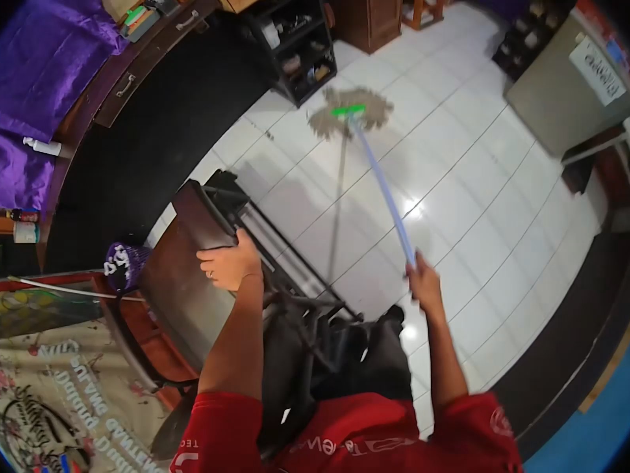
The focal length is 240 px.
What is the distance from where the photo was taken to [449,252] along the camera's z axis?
108.5 cm

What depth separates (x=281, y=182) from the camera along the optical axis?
1.31 m

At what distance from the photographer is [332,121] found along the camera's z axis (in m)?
1.25

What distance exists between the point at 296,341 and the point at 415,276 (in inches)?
11.04

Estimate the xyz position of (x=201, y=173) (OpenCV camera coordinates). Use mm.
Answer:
(-734, -409, 1407)

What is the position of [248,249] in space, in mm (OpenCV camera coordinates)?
(-126, 24, 445)

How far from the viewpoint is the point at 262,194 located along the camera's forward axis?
4.335 ft

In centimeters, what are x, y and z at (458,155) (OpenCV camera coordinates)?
(93.4, -53.2, 130.6)

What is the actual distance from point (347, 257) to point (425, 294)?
84.4 centimetres

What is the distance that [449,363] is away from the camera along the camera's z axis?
328 millimetres

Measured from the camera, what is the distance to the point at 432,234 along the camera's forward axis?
3.551 ft

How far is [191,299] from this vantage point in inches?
26.88

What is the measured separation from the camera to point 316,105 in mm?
1281

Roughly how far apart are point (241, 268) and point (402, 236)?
0.37 meters

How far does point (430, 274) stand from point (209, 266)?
0.43 m

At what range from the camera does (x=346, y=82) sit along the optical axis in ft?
4.08

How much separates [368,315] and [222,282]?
3.178ft
